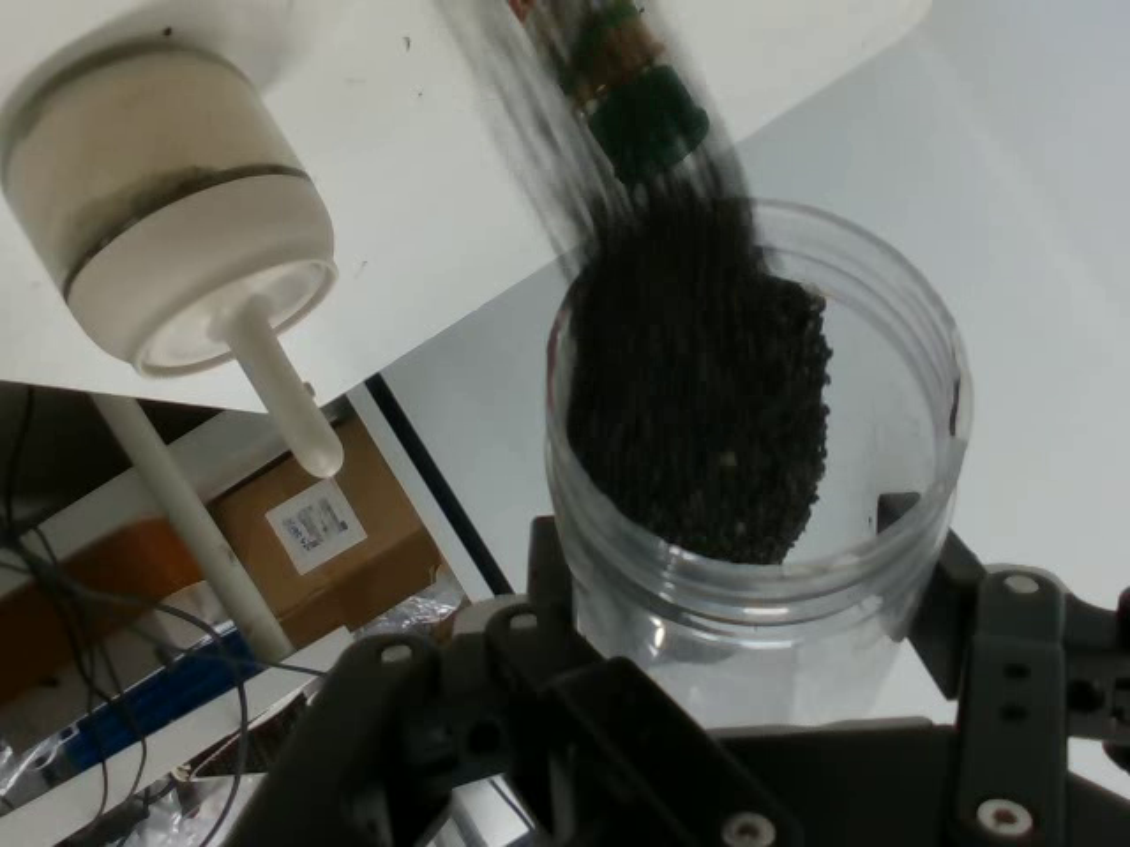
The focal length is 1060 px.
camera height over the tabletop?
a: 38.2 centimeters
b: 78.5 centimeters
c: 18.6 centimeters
c: 18.6 centimeters

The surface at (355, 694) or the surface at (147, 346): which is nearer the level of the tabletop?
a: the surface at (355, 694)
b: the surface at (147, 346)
b: the surface at (147, 346)

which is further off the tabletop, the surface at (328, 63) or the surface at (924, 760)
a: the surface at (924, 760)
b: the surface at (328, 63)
a: the surface at (924, 760)

